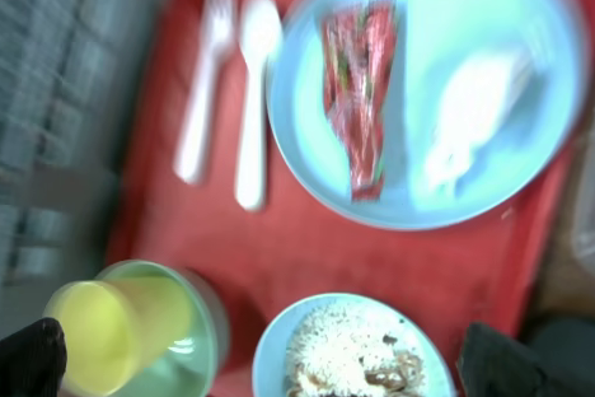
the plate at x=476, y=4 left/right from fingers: right 13.4 cm
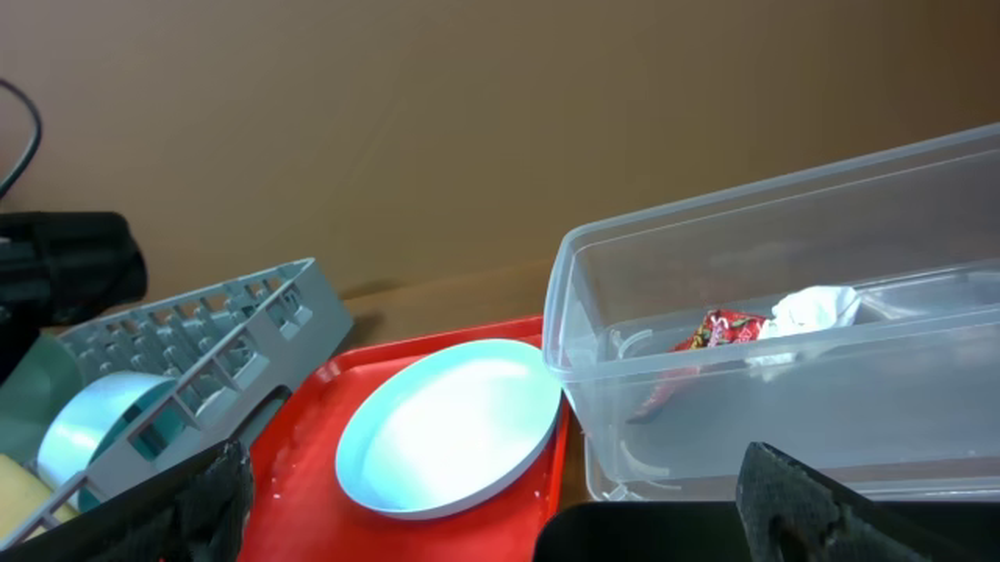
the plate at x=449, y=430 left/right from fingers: left 3.8 cm
